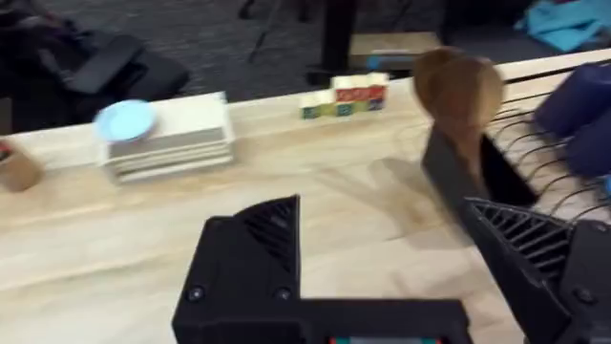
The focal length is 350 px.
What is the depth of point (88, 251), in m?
0.458
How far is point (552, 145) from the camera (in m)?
0.594
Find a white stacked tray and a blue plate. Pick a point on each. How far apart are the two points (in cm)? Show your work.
White stacked tray: pixel (173, 143), depth ≈ 51.8 cm
Blue plate: pixel (125, 118), depth ≈ 50.5 cm
Gap across the image ≈ 7.3 cm
Depth gap = 51.8 - 50.5 = 1.3 cm
Total distance = sqrt(gap across the image^2 + depth gap^2) = sqrt(7.3^2 + 1.3^2) = 7.4 cm
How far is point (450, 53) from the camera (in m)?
0.355
